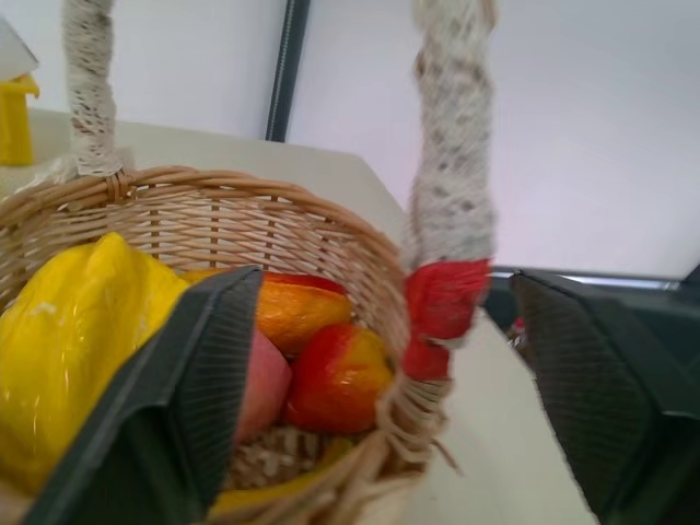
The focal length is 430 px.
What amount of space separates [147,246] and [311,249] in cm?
9.7

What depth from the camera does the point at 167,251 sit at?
26.2 cm

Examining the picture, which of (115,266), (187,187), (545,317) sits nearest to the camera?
(545,317)

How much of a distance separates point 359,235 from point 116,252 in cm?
12.5

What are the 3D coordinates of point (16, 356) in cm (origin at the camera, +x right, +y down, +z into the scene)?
(-11.9, 3.4, 15.5)

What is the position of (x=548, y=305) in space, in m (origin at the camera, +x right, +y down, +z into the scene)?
(0.040, 0.009, 0.086)

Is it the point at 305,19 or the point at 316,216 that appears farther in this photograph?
the point at 305,19

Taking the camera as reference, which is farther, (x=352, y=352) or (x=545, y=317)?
(x=352, y=352)

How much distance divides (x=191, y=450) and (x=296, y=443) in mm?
155

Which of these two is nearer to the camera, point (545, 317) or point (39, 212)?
point (545, 317)

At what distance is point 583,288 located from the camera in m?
0.083

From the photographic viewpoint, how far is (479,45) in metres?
0.099

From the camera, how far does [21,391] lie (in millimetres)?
151

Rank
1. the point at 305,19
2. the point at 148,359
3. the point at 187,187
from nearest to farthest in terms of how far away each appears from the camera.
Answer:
the point at 148,359
the point at 187,187
the point at 305,19

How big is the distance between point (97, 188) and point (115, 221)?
2.0cm

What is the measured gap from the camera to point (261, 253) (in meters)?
0.274

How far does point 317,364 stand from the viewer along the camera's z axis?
0.207m

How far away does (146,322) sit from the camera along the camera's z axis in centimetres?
18.3

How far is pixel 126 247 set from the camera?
194mm

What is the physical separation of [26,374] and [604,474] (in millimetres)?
177

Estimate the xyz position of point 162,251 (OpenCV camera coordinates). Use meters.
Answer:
(-0.110, -0.007, 0.261)

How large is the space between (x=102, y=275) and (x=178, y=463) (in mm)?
140

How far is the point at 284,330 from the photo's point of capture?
0.751ft
